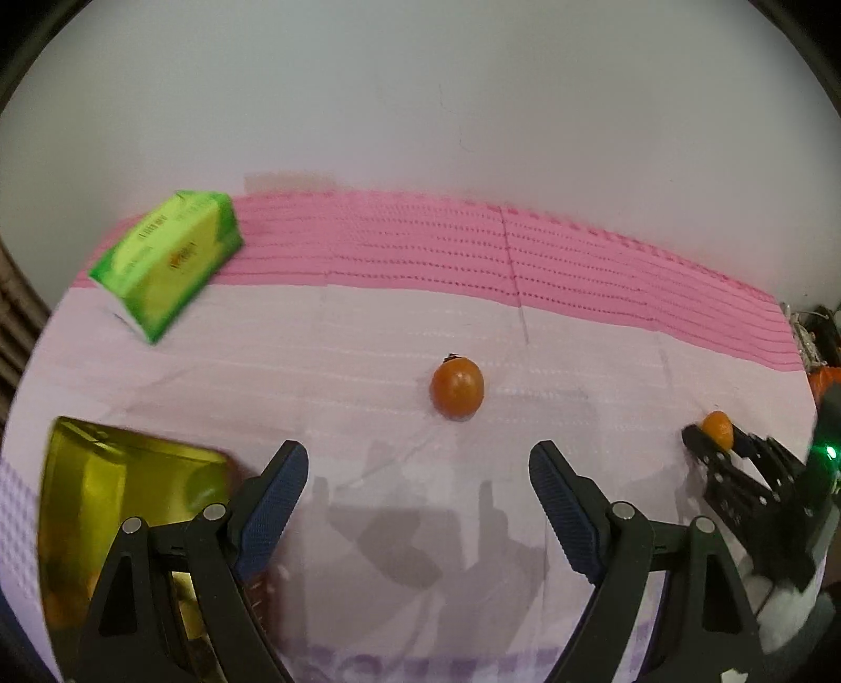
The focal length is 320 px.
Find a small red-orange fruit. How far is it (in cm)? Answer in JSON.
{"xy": [456, 388], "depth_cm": 17.8}
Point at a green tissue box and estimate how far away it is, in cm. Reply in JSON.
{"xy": [166, 266], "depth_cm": 19.1}
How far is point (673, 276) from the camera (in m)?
0.30
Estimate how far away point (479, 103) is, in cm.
23.3
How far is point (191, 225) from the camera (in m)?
0.20
